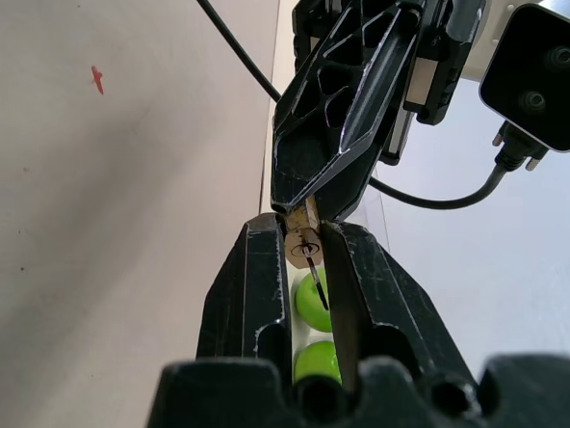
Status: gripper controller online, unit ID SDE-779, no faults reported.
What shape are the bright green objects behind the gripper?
The green objects look round.
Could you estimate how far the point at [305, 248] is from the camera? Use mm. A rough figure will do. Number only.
105
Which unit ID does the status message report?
The unit ID is SDE-779.
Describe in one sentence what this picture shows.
A black robotic gripper holds a small brass-coloured object with a thin dark piece sticking out of it, with round green objects and pale surfaces behind.
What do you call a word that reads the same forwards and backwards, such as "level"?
It is called a palindrome.
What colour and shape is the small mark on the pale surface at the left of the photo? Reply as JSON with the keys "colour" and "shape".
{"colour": "red", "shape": "cross"}
